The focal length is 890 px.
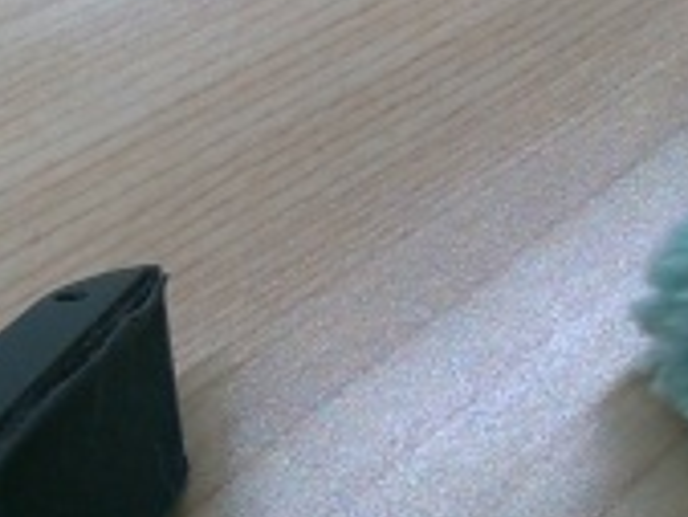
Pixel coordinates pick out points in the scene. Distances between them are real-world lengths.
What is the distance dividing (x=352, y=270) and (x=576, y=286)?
28mm

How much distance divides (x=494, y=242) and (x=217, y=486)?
0.149 feet

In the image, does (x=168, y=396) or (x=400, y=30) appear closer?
(x=168, y=396)

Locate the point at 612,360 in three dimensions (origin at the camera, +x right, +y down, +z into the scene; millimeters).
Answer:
(33, 12, 104)

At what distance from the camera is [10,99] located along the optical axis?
13.3cm

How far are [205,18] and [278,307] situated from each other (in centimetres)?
5.0

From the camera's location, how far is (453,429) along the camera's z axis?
101mm

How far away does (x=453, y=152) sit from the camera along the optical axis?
0.398 ft

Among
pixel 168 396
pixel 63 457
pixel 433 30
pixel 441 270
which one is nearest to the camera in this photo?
pixel 63 457

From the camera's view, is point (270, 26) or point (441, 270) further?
point (270, 26)

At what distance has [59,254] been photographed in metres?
0.119

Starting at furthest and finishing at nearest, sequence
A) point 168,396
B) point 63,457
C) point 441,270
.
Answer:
point 441,270 > point 168,396 > point 63,457

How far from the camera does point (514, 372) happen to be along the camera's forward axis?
0.104 m

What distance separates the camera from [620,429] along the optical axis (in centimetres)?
9.9

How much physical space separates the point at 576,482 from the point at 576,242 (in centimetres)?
3.2

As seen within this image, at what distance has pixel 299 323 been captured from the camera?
0.363 ft

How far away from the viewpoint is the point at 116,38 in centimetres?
13.7

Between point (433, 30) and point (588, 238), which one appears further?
point (433, 30)

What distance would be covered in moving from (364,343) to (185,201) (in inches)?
1.26

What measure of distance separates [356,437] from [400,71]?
0.055 metres

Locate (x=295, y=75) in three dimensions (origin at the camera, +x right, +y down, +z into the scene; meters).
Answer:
(-0.006, -0.026, 0.131)

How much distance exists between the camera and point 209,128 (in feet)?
0.417

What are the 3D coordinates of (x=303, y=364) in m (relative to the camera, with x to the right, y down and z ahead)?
(-0.005, 0.013, 0.108)
